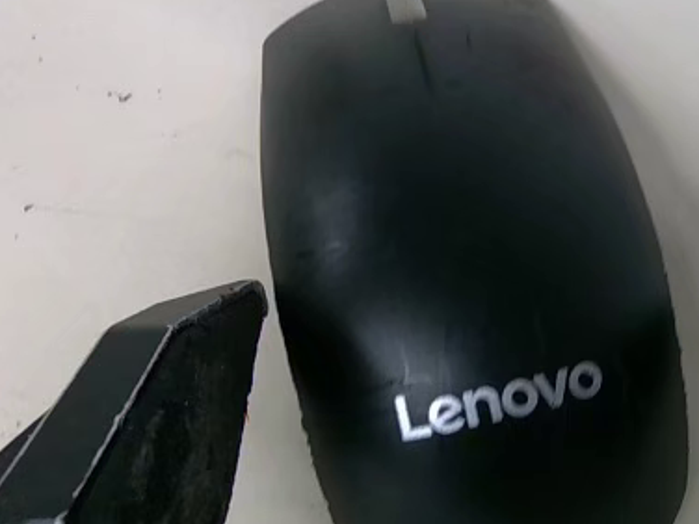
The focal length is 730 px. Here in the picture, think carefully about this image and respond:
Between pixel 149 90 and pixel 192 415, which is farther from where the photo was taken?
pixel 149 90

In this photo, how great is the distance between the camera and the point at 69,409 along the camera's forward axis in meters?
0.07

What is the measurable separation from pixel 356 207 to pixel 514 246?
0.02m

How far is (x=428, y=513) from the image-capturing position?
92 mm

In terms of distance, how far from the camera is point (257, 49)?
0.15 metres

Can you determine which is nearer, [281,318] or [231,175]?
[281,318]

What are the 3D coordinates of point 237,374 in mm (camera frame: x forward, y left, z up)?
(95, 14, -14)

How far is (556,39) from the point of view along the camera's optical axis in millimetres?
125

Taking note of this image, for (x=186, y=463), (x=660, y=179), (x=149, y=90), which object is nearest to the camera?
(x=186, y=463)

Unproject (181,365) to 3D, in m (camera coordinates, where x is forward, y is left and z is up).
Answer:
(0.075, 0.016, -0.010)

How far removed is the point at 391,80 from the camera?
4.57 inches

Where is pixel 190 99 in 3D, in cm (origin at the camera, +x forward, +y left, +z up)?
(14.7, 3.1, 3.2)

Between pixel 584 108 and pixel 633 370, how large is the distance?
46 mm

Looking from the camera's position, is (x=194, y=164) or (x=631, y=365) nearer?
(x=631, y=365)

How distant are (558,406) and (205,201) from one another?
76 millimetres

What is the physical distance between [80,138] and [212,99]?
2.6cm

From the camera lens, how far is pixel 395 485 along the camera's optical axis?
0.304 feet

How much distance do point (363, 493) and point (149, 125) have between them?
3.37 inches

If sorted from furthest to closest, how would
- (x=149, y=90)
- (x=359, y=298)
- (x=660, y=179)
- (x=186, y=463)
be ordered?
(x=149, y=90) → (x=660, y=179) → (x=359, y=298) → (x=186, y=463)

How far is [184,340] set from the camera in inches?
3.03

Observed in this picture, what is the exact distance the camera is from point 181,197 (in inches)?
5.42

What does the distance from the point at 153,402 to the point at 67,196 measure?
0.279ft

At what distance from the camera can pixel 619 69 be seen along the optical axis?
0.438 ft
